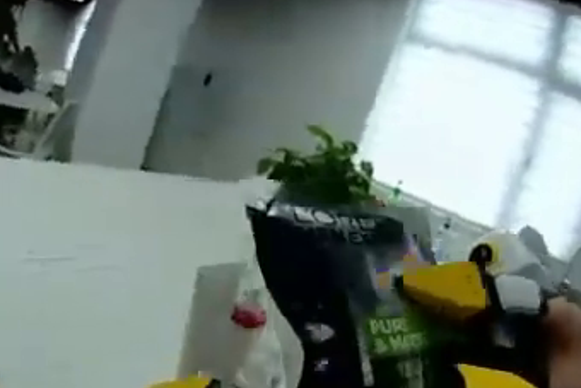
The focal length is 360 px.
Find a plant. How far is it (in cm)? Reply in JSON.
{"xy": [327, 176], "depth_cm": 108.2}
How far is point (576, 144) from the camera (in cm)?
203.5
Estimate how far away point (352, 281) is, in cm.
16.1
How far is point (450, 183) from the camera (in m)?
2.446
